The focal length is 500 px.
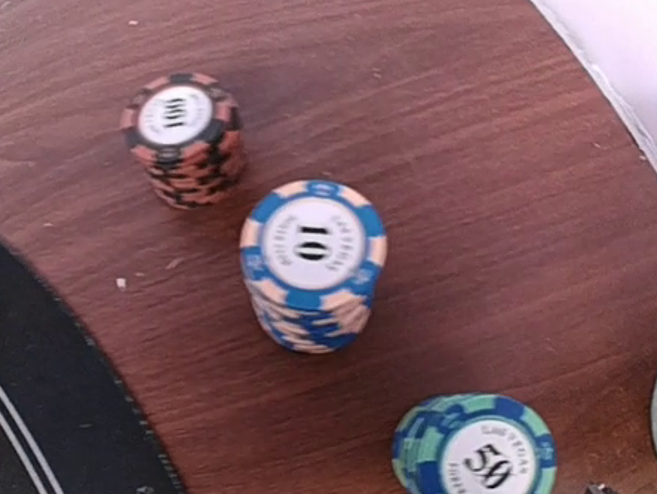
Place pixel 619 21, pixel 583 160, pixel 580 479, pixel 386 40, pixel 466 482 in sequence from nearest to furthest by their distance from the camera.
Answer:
pixel 466 482 < pixel 580 479 < pixel 583 160 < pixel 386 40 < pixel 619 21

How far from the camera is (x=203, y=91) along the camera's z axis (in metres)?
0.175

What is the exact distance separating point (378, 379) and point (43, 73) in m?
0.233

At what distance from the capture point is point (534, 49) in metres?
0.238

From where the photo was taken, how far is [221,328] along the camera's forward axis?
18.3 centimetres

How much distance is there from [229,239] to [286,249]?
2.48 inches

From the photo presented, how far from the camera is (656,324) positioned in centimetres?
18.1

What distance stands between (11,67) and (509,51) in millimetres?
277

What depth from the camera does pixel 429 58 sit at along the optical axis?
0.233 meters

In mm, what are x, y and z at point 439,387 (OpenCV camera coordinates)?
(40, 51, 174)

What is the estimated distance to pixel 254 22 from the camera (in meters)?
0.244

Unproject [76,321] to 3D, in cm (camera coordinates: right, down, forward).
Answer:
(-10.1, 2.9, 18.3)

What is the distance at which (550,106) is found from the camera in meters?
0.223

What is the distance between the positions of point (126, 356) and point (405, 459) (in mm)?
109

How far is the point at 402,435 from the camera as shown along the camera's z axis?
0.155 m

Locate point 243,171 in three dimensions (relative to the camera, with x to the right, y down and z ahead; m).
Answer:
(-0.036, -0.032, 0.209)

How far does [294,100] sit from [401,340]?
0.385 ft

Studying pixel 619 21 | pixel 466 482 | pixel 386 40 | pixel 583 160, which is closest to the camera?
pixel 466 482

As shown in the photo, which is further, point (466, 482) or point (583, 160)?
point (583, 160)

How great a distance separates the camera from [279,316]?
14.6 centimetres

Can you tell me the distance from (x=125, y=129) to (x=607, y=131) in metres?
0.217

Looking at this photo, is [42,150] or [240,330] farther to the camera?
[42,150]

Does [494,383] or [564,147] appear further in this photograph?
[564,147]
